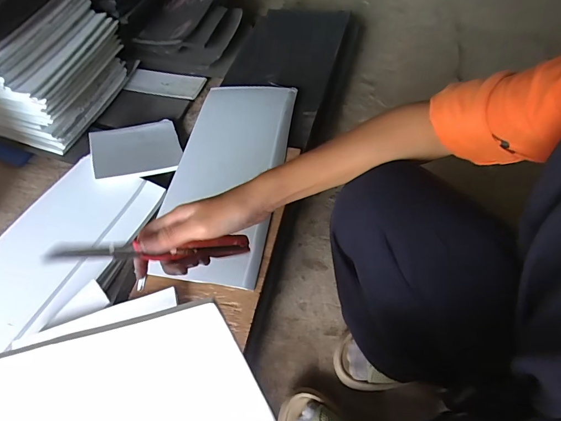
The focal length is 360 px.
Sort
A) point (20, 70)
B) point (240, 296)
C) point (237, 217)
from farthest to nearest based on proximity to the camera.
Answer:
1. point (20, 70)
2. point (240, 296)
3. point (237, 217)

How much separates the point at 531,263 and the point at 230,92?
0.72 metres

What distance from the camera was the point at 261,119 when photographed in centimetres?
80.8

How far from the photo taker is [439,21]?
3.920ft

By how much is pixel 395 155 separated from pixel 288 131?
42.2 centimetres

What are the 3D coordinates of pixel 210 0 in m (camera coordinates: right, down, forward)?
(-0.200, -0.602, 1.029)

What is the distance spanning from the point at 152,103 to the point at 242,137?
340 millimetres

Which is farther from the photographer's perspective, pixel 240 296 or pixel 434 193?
pixel 240 296

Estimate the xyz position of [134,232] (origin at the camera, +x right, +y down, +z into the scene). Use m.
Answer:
(-0.309, 0.046, 0.759)

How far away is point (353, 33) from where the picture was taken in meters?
1.06

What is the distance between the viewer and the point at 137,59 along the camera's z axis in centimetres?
101.1

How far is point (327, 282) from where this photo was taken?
0.69 meters

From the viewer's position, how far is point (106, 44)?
862mm

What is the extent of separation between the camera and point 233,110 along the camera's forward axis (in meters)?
0.80

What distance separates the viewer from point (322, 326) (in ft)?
2.15

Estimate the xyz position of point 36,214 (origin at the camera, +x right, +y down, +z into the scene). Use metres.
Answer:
(-0.540, 0.008, 0.792)

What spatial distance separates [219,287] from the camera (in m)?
0.61

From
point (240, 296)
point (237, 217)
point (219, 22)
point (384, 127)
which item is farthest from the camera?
point (219, 22)

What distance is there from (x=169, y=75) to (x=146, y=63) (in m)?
0.08

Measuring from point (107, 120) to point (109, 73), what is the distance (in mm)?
122

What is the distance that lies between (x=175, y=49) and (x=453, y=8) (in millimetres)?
951

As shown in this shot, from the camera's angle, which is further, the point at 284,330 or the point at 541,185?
the point at 284,330

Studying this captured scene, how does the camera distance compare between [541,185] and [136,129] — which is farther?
[136,129]
